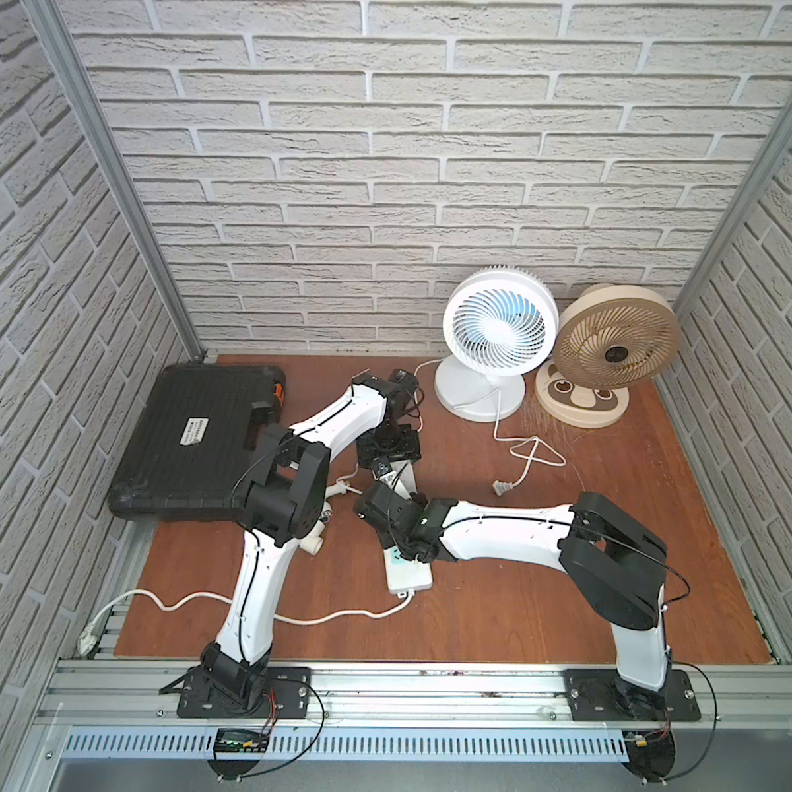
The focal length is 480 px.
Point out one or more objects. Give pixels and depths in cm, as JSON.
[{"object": "white fan cable with plug", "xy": [532, 450], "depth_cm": 92.6}, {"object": "white desk fan", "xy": [499, 324], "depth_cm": 90.5}, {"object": "beige bear desk fan", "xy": [610, 339], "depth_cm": 91.9}, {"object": "black plastic tool case", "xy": [200, 433], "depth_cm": 98.2}]
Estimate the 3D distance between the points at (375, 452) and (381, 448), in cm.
2.9
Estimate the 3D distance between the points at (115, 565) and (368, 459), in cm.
53.9
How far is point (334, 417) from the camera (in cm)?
66.1
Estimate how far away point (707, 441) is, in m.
1.059
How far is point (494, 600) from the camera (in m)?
0.855
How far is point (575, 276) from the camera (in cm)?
109.0
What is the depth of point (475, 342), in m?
0.958
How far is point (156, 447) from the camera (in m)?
0.956
